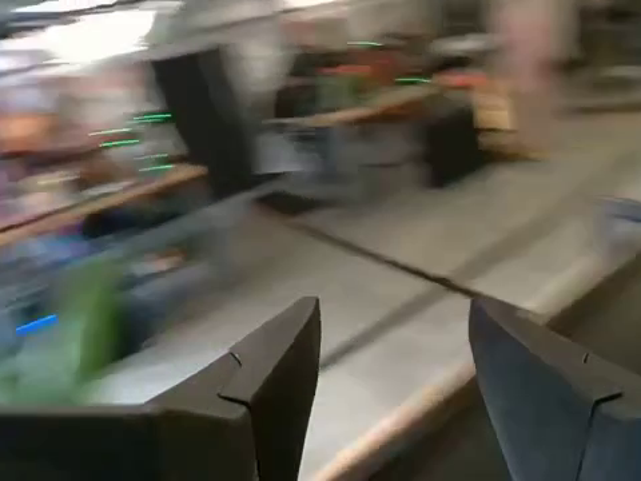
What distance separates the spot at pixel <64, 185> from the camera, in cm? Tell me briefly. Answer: The spot at pixel <64, 185> appears at a camera distance of 292.9 cm.
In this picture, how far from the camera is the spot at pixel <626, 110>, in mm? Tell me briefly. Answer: Measured from the camera, the spot at pixel <626, 110> is 3986 mm away.
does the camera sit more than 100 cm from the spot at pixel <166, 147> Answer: Yep
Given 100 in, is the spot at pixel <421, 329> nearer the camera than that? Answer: Yep
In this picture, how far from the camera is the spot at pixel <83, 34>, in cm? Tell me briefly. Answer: The distance between the lens and the spot at pixel <83, 34> is 348.4 cm.
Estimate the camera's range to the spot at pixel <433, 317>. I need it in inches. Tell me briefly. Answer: The spot at pixel <433, 317> appears at a camera distance of 81.7 in.
